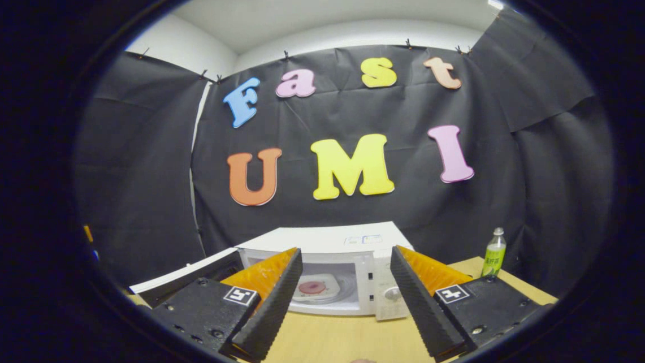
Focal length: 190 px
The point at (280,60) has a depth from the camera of 879 millimetres.
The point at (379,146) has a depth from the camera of 731 millimetres.
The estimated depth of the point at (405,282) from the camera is 95 millimetres.
